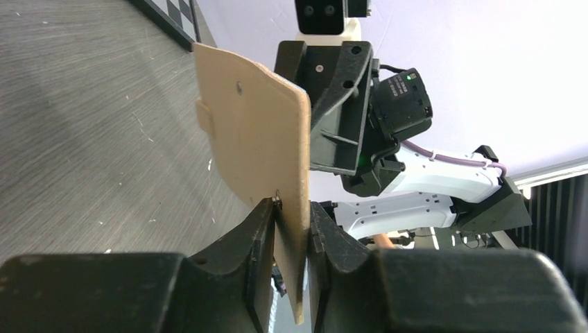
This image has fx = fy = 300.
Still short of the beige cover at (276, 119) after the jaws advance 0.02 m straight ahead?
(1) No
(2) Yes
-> (1) No
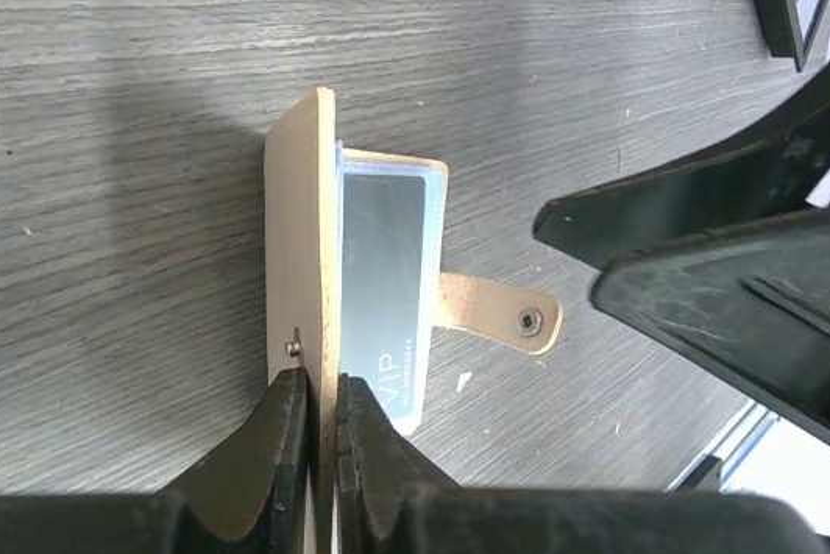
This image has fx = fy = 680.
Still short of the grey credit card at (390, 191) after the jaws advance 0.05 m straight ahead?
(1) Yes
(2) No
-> (1) Yes
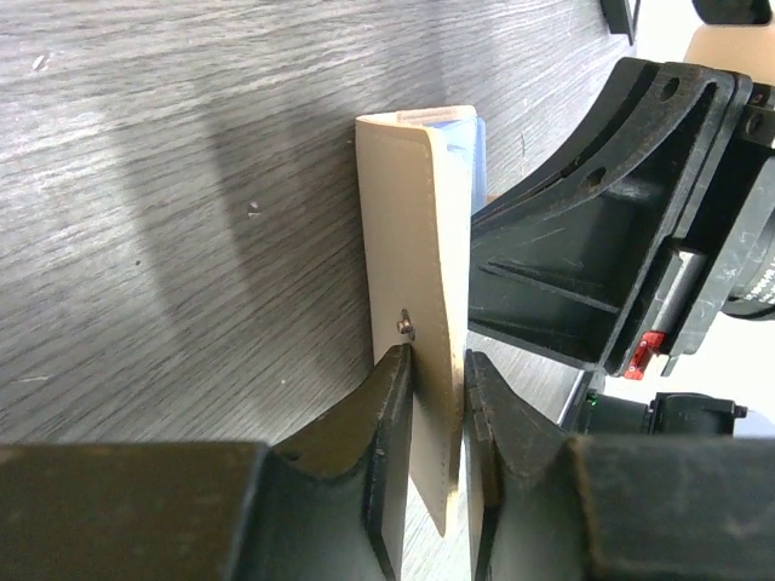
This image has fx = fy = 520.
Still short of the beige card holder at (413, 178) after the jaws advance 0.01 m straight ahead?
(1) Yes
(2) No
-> (1) Yes
